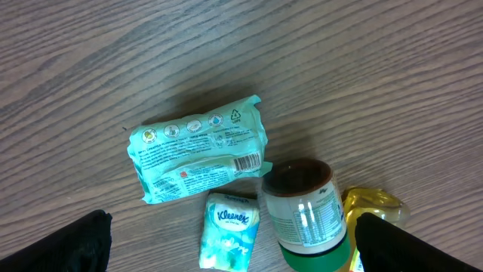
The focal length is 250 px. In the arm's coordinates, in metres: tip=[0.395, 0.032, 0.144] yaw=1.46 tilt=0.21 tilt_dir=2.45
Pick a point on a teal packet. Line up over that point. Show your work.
Teal packet: at (197, 151)
Spot straight below the gripper: (223, 138)
Error right in the picture ≈ -0.024 m
Error up in the picture ≈ -0.012 m
Picture right, in the arm's axes = (cos(yaw), sin(yaw)) = (cos(1.46), sin(1.46)) = (0.111, 0.994)
Picture up, in the arm's axes = (-sin(yaw), cos(yaw)) = (-0.994, 0.111)
Move = error right · picture right + error up · picture up = -0.024 · (0.111, 0.994) + (-0.012) · (-0.994, 0.111) = (0.009, -0.025) m
Goal = tip + move = (0.395, 0.032) + (0.009, -0.025) = (0.404, 0.007) m
Length of the move = √(0.009² + (-0.025)²) = 0.027 m
Already lined up (within 0.02 m)? 0.027 ≥ 0.02, so no
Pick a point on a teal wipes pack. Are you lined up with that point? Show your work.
Teal wipes pack: at (232, 215)
Spot straight below the gripper: (223, 138)
Error right in the picture ≈ 0.006 m
Error up in the picture ≈ -0.075 m
Picture right, in the arm's axes = (cos(yaw), sin(yaw)) = (cos(1.46), sin(1.46)) = (0.111, 0.994)
Picture up, in the arm's axes = (-sin(yaw), cos(yaw)) = (-0.994, 0.111)
Move = error right · picture right + error up · picture up = 0.006 · (0.111, 0.994) + (-0.075) · (-0.994, 0.111) = (0.075, -0.002) m
Goal = tip + move = (0.395, 0.032) + (0.075, -0.002) = (0.470, 0.030) m
Length of the move = √(0.075² + (-0.002)²) = 0.075 m
Lined up (within 0.02 m)? 0.075 ≥ 0.02, so no
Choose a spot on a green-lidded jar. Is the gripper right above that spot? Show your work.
Green-lidded jar: at (300, 191)
Spot straight below the gripper: (223, 138)
Error right in the picture ≈ 0.059 m
Error up in the picture ≈ -0.035 m
Picture right, in the arm's axes = (cos(yaw), sin(yaw)) = (cos(1.46), sin(1.46)) = (0.111, 0.994)
Picture up, in the arm's axes = (-sin(yaw), cos(yaw)) = (-0.994, 0.111)
Move = error right · picture right + error up · picture up = 0.059 · (0.111, 0.994) + (-0.035) · (-0.994, 0.111) = (0.041, 0.055) m
Goal = tip + move = (0.395, 0.032) + (0.041, 0.055) = (0.436, 0.087) m
Length of the move = √(0.041² + 0.055²) = 0.069 m
Lined up (within 0.02 m)? 0.069 ≥ 0.02, so no
